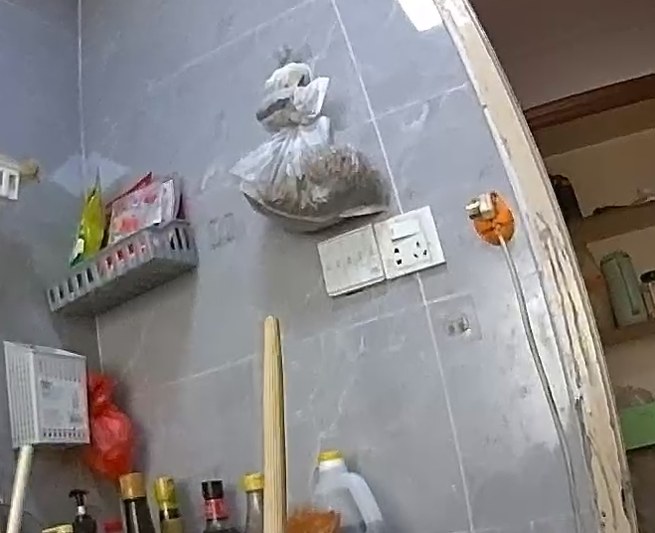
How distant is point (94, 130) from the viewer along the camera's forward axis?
1188 millimetres

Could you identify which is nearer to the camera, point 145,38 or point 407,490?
point 407,490

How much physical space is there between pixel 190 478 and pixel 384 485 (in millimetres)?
318

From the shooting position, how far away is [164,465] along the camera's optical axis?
2.987ft

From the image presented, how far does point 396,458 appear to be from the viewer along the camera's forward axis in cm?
75.6

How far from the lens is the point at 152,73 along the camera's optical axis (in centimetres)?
114.9

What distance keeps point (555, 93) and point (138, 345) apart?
1737 millimetres

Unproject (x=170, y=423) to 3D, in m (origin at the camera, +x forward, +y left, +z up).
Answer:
(0.925, 0.250, -0.244)

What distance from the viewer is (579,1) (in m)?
1.905

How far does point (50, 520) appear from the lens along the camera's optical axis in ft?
2.543

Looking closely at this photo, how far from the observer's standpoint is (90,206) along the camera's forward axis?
1.006 meters

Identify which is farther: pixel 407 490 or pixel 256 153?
pixel 256 153

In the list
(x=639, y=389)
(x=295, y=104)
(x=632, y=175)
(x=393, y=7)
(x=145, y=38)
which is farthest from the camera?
(x=632, y=175)

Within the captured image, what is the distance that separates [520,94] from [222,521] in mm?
1859

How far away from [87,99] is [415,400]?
0.945 meters

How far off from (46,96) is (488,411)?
1.028 metres

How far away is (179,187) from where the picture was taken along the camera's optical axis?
102.9 cm

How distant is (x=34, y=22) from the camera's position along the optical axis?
1189 millimetres

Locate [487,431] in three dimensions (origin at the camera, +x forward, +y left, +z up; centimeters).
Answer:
(72.0, -20.1, -19.5)

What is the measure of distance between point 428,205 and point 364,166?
101 mm

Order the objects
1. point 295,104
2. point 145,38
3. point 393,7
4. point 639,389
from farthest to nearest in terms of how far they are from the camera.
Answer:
point 639,389
point 145,38
point 393,7
point 295,104

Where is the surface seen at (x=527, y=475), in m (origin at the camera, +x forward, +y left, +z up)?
(0.684, -0.247, -0.241)

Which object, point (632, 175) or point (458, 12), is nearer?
point (458, 12)
